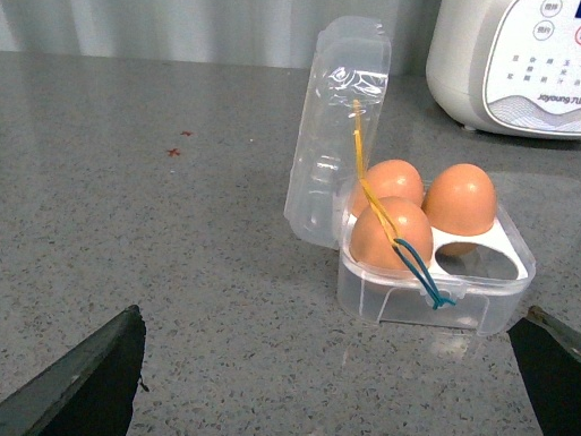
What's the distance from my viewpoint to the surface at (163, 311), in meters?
roughly 0.232m

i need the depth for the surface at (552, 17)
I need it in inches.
roughly 15.4in

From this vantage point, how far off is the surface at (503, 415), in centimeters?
roughly 19.1cm

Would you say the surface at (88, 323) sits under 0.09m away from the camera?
no

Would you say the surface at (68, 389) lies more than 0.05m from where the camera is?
yes

